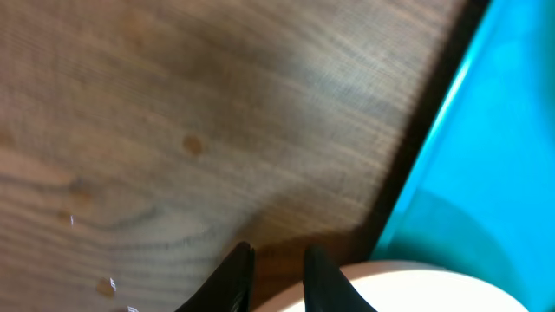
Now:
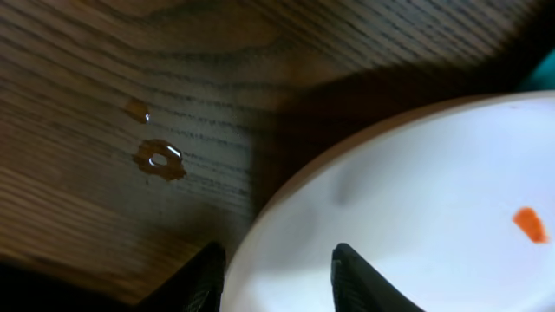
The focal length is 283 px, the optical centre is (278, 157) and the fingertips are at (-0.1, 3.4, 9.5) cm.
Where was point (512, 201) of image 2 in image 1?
out of view
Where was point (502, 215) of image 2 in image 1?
out of view
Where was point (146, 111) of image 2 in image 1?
[114, 288]
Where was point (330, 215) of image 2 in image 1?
out of view
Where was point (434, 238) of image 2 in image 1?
out of view
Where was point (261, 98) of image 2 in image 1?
[203, 268]
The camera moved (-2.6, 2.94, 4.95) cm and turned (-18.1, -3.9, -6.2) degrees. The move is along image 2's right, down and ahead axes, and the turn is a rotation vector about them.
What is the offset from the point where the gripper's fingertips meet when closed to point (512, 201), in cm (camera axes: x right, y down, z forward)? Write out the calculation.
Match in image 1: out of view, so can't triangulate
Depth by eye ≈ 11.6 cm
Right of the camera = (x − centre x) × depth ÷ focal length = (512 − 278) × 11.6 ÷ 283 = 9.6 cm
Down from the camera = (y − centre y) × depth ÷ focal length = (201 − 157) × 11.6 ÷ 283 = 1.8 cm
Offset = (right, down, depth) − fingertips = (9.6, 1.8, 11.6) − (-0.1, 3.4, 9.5) = (9.7, -1.6, 2.1) cm
Would the fingertips close on that exact spot? no
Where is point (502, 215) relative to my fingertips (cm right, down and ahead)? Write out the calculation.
Match in image 1: out of view, so can't triangulate
Depth by eye ≈ 12.1 cm
Right of the camera = (x − centre x) × depth ÷ focal length = (502 − 278) × 12.1 ÷ 283 = 9.6 cm
Down from the camera = (y − centre y) × depth ÷ focal length = (215 − 157) × 12.1 ÷ 283 = 2.5 cm
Offset = (right, down, depth) − fingertips = (9.6, 2.5, 12.1) − (-0.1, 3.4, 9.5) = (9.7, -0.9, 2.6) cm
Would the fingertips close on that exact spot? no
